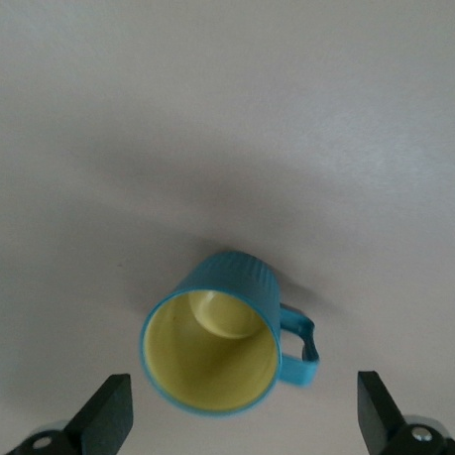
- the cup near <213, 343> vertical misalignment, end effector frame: Down by 3.6 cm
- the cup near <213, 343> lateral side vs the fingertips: Left
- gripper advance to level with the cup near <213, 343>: 13.0 cm
